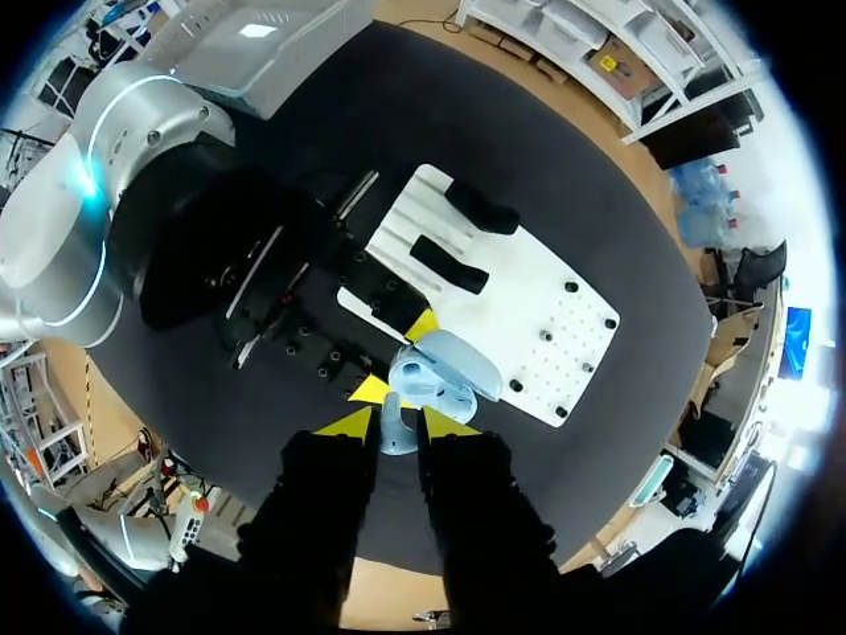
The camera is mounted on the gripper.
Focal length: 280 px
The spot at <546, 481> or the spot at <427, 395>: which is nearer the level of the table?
The spot at <546, 481>.

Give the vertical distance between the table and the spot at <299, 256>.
About 0.134 m.

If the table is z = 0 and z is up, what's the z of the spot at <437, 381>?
About 0.132 m.

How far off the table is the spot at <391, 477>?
About 0.000 m.

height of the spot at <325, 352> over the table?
About 0.122 m.

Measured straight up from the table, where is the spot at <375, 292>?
About 0.126 m.

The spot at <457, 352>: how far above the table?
About 0.143 m.

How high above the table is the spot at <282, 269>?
About 0.134 m.

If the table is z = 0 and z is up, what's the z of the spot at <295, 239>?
About 0.135 m.

